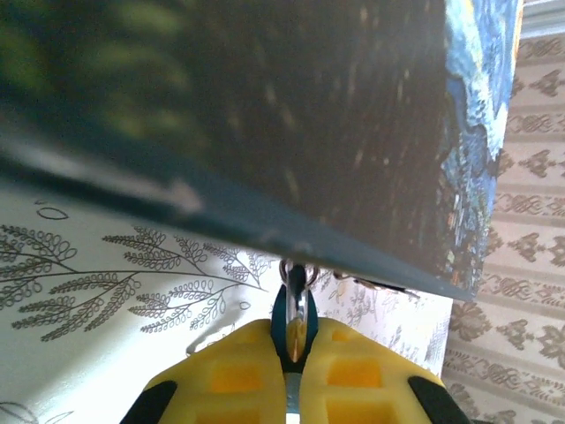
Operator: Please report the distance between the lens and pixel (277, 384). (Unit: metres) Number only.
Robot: 0.063
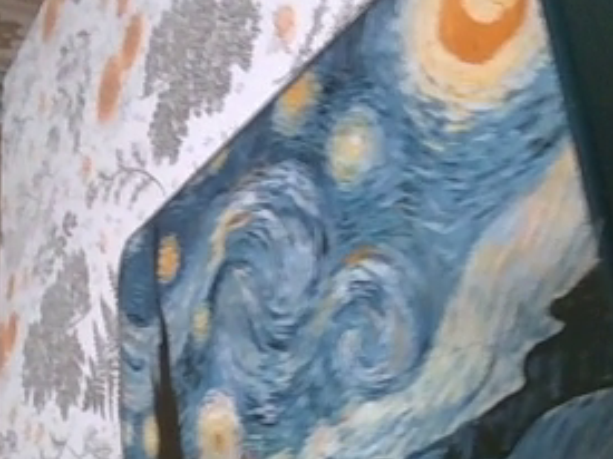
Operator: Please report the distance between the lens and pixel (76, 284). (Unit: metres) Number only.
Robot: 0.541
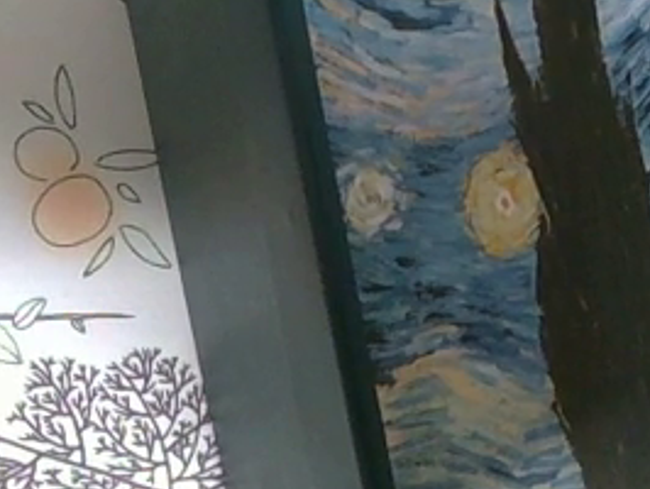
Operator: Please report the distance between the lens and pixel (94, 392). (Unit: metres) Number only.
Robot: 0.160
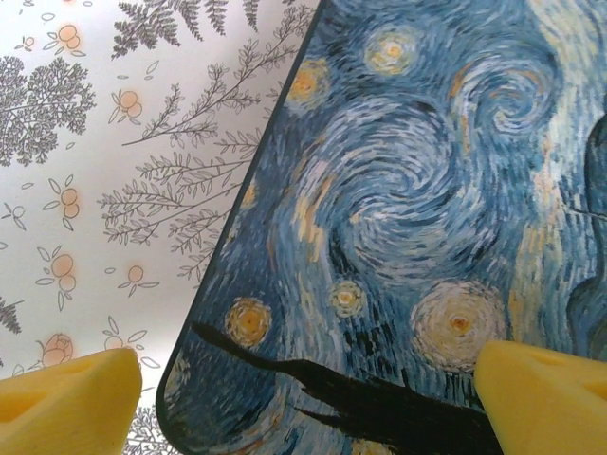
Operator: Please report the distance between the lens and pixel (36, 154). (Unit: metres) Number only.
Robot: 0.205
